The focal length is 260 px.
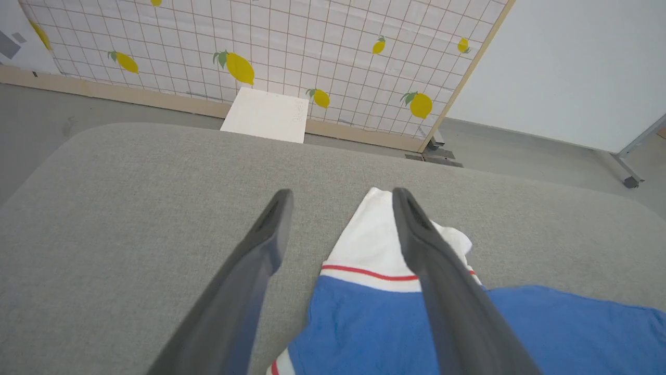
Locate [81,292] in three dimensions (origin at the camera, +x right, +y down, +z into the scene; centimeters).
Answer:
(-19.6, 9.0, 19.2)

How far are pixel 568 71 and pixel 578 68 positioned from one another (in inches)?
1.29

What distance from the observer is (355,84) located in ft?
2.387

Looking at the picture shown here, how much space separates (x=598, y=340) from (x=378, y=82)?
66.5 cm

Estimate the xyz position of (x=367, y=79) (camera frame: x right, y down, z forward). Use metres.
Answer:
(0.102, -0.277, 0.717)

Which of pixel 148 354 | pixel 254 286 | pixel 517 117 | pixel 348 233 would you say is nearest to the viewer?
pixel 254 286

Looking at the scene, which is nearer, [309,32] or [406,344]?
[406,344]

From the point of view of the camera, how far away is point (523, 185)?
0.397 m

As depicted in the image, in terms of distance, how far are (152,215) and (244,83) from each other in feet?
1.903

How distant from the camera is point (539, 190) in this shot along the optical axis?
39.8 centimetres

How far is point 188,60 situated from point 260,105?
22.3 cm

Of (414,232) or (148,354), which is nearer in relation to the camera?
(414,232)

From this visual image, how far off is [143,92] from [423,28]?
31.41 inches

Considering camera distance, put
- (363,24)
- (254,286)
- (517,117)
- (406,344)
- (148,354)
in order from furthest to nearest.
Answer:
(517,117) → (363,24) → (406,344) → (148,354) → (254,286)

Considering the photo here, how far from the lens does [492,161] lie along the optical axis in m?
0.976

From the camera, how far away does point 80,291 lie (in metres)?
0.192

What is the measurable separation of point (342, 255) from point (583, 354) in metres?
0.246

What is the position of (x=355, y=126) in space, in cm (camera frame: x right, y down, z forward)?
(8.0, -16.9, 83.7)

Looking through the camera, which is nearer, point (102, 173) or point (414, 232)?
point (414, 232)

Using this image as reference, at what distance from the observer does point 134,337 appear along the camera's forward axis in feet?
0.592

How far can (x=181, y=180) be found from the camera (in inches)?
10.76

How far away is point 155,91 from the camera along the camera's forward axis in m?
0.743

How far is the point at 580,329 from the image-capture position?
0.241 m
